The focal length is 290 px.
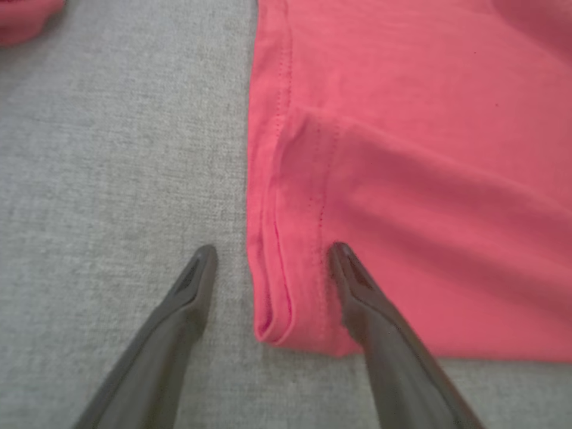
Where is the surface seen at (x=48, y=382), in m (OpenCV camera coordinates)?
(-0.066, 0.047, 0.073)

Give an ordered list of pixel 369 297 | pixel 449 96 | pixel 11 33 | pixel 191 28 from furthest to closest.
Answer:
pixel 449 96 > pixel 191 28 > pixel 11 33 > pixel 369 297

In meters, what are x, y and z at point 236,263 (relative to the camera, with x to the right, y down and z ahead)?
(-0.017, 0.017, 0.098)

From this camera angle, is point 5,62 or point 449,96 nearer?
point 5,62

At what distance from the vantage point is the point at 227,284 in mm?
94

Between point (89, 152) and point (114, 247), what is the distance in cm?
3.6

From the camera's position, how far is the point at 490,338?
0.373 feet

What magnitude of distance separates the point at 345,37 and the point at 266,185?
102 millimetres

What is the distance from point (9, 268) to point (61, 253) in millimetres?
15

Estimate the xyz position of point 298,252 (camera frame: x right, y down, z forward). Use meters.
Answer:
(0.004, 0.014, 0.102)

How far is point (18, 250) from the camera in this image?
82mm

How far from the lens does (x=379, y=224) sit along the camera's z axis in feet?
0.381

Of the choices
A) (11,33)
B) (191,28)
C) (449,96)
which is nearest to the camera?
(11,33)

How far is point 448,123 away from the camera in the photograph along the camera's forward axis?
15.2cm

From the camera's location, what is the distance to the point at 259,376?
0.087 m

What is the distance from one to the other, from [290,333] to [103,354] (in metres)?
0.055

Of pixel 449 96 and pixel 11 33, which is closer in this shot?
pixel 11 33

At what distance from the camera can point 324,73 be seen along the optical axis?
0.138 meters

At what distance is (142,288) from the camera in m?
0.087

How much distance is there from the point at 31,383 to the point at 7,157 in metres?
0.073

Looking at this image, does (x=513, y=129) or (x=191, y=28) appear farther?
(x=513, y=129)

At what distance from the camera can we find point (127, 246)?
90 millimetres

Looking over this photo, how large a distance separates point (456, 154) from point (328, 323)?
4.18 inches
